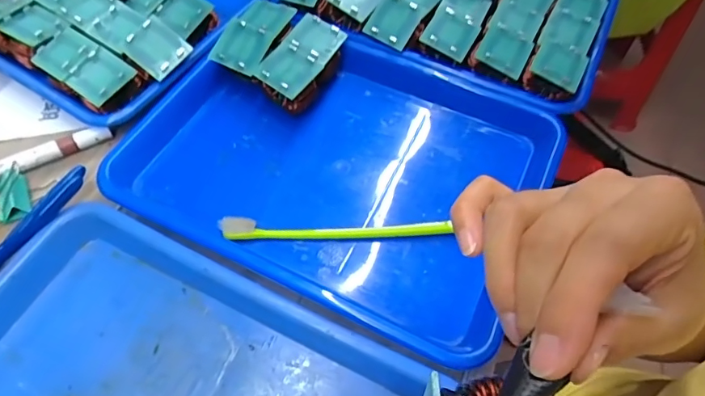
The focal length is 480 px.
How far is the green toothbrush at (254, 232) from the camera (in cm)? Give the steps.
Edge pixels: (219, 227), (453, 227)
Real size across the view ≈ 18.4 cm
Size in the image = 453 - 219 = 234 px
Distance = focal length · real size / size in the image = 480 · 18.4 / 234 = 37.7 cm
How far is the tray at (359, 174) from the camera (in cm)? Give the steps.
Edge pixels: (105, 155), (498, 350)
Real size across the view ≈ 36.6 cm
Size in the image = √((498 - 105)² + (350 - 155)²) = 439 px
Distance = focal length · real size / size in the image = 480 · 36.6 / 439 = 40.0 cm
